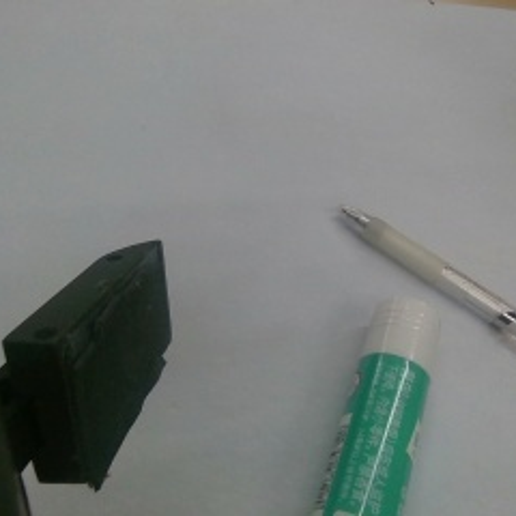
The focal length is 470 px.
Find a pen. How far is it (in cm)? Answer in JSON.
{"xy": [411, 254], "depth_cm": 20.5}
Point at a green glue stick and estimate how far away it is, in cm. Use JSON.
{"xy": [370, 465], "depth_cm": 13.2}
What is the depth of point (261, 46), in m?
0.280
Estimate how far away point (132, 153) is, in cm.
20.7
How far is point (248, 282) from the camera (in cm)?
18.5
